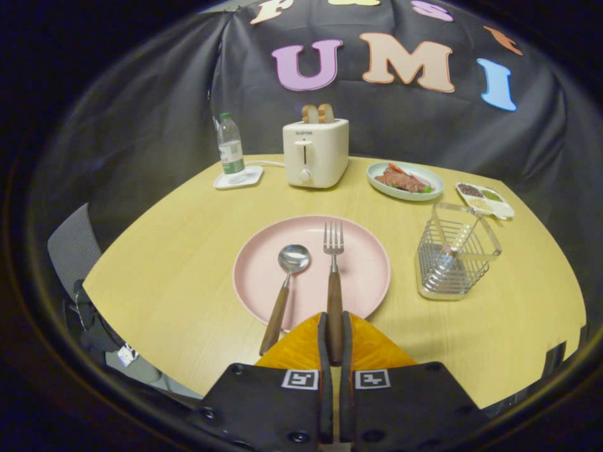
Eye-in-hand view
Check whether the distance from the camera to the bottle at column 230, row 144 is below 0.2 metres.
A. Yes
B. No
B
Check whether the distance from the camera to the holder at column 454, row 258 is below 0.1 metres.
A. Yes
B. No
B
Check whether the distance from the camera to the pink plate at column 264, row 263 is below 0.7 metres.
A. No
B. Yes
B
